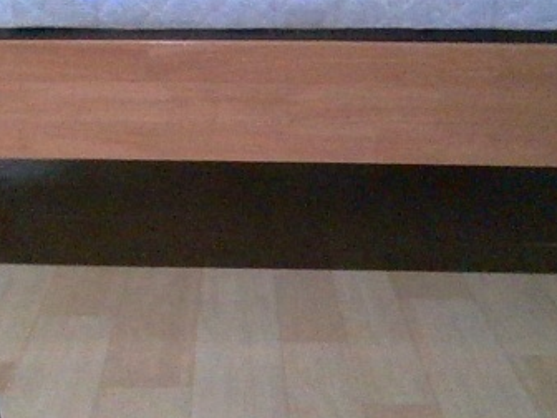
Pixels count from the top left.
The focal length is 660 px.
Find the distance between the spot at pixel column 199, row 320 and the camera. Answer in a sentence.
The range from the camera to the spot at pixel column 199, row 320 is 104.3 cm.
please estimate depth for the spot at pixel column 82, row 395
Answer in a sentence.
From where the picture was taken, the spot at pixel column 82, row 395 is about 88.7 cm away.
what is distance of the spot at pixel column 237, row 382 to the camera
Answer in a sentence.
The spot at pixel column 237, row 382 has a depth from the camera of 93.2 cm.
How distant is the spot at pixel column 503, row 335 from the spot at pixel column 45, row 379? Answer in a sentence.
The spot at pixel column 45, row 379 and the spot at pixel column 503, row 335 sit about 70.1 cm from each other.
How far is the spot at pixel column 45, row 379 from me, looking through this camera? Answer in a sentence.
The spot at pixel column 45, row 379 sits 90.9 cm from the camera.
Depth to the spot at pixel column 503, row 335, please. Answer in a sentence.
The spot at pixel column 503, row 335 sits 104.9 cm from the camera.
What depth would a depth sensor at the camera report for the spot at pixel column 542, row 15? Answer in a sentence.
The distance between the lens and the spot at pixel column 542, row 15 is 91.9 cm.
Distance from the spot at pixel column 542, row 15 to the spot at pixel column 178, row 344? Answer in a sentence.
The Euclidean distance from the spot at pixel column 178, row 344 to the spot at pixel column 542, row 15 measures 68.2 cm.
